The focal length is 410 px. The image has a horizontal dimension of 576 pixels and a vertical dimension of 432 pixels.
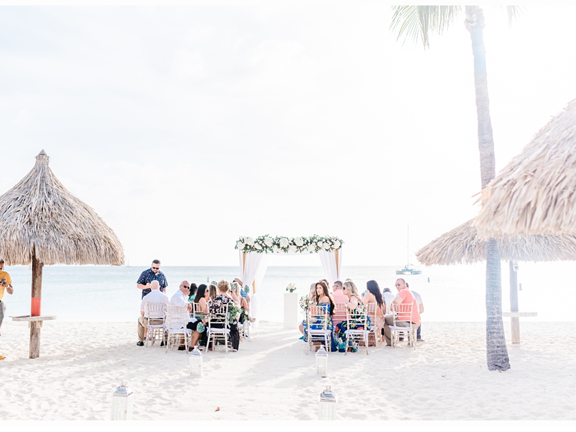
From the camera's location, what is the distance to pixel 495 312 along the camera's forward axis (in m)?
6.73

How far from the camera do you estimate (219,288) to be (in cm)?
847

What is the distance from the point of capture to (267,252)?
42.6ft

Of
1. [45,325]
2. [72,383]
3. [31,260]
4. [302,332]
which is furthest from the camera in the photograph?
[45,325]

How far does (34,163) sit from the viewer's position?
8.18m

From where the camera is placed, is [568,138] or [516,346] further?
[516,346]

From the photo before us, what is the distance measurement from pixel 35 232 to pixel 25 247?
11.9 inches

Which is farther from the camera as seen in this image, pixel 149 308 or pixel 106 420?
pixel 149 308

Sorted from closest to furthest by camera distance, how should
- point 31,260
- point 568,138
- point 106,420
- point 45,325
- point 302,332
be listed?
1. point 568,138
2. point 106,420
3. point 31,260
4. point 302,332
5. point 45,325

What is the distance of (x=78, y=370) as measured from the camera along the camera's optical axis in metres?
6.41

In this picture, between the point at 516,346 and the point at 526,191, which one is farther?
the point at 516,346

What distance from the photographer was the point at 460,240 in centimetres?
912

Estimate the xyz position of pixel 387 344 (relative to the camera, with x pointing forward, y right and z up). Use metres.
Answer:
(9.16, 2.20, -2.85)

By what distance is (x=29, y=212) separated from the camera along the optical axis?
751 centimetres

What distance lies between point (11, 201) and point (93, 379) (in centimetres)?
398

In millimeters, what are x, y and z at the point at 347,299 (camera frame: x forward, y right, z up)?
(8953, 1285, -1814)

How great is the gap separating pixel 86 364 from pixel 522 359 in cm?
759

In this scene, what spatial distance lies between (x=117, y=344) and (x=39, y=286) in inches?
89.5

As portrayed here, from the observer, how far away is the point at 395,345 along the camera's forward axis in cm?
900

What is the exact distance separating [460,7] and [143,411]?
25.9 feet

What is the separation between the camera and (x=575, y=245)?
29.9 feet

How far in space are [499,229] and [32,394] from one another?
5677 millimetres

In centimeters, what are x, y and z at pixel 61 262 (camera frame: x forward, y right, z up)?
(771, -428, -87)
